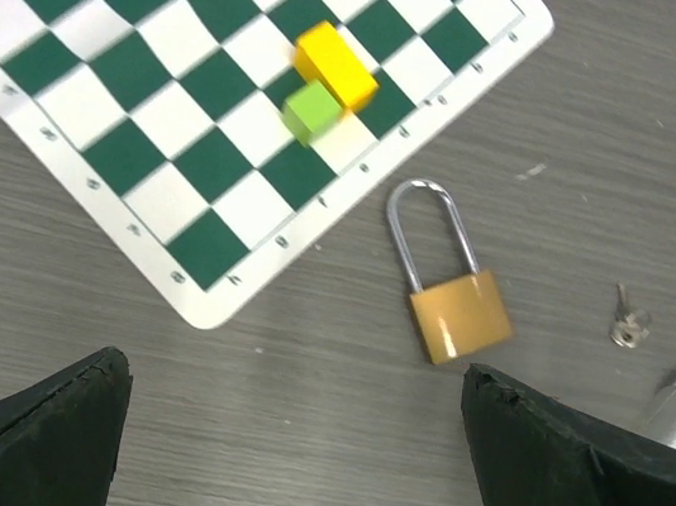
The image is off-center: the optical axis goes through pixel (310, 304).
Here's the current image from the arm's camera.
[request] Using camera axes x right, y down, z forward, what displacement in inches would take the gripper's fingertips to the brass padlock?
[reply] (3.8, -0.5, 7.3)
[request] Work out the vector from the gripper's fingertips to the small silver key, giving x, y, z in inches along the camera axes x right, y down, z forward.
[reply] (8.7, -0.2, 8.6)
